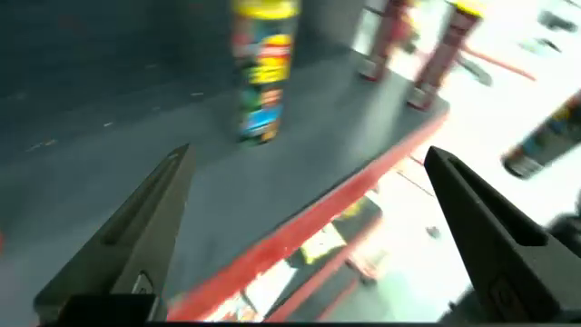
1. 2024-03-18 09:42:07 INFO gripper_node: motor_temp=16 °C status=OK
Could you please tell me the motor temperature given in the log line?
16 °C
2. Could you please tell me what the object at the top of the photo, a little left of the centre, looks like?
It looks like a colourful cylindrical can or canister with a yellow top.
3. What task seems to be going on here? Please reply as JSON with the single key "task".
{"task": "possibly moving a gripper towards a colourful cylindrical container to pick it up"}
4. Need the camera-distance difference: the spot at pixel column 221, row 65 minus the green-blue can seen at column 261, row 74. Answer in cm. No need to be exact.
The gap is 14 cm.
5. the depth at the spot at pixel column 315, row 39, in cm? No need to be exact.
Roughly 67 cm from the viewpoint.
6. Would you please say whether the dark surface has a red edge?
Yes, the dark surface has a red edge.
7. How far away does the spot at pixel column 175, row 44 sit from the point where this was shot, in cm? No need to be exact.
Roughly 45 cm from the viewpoint.
